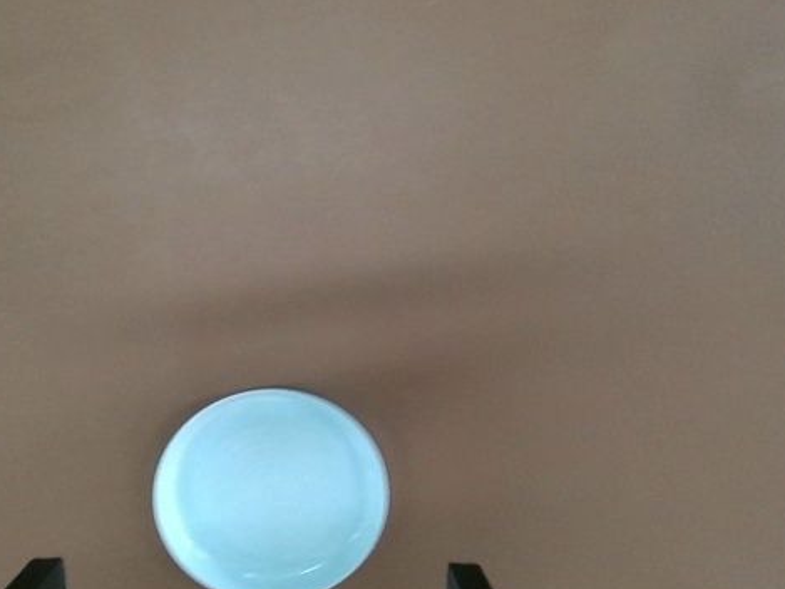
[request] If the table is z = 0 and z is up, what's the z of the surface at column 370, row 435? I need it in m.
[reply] 0.000
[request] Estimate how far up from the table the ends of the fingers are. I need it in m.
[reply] 0.350
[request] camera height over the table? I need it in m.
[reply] 0.500
